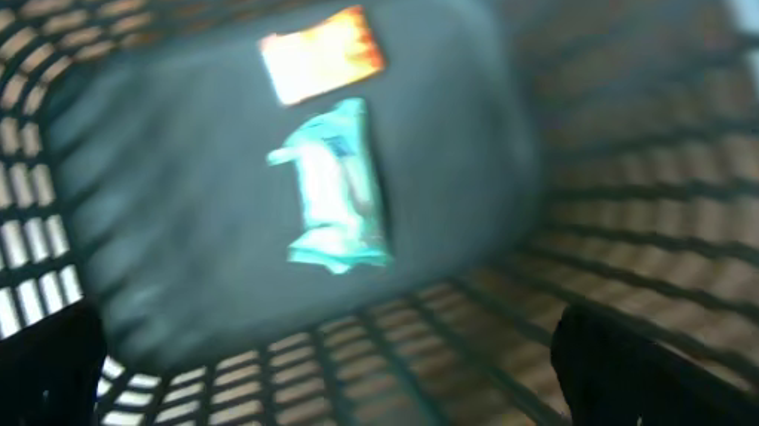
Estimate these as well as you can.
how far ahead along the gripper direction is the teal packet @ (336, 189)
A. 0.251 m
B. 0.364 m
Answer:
A
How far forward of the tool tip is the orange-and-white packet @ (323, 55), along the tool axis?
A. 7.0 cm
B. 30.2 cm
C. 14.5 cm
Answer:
B
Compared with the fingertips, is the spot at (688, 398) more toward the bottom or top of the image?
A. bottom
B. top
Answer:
A
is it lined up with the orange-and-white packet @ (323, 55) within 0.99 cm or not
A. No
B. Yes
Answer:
A
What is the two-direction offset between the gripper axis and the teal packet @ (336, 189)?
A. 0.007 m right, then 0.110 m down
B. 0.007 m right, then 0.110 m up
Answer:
A
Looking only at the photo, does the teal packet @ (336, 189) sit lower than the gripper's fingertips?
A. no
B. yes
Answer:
A
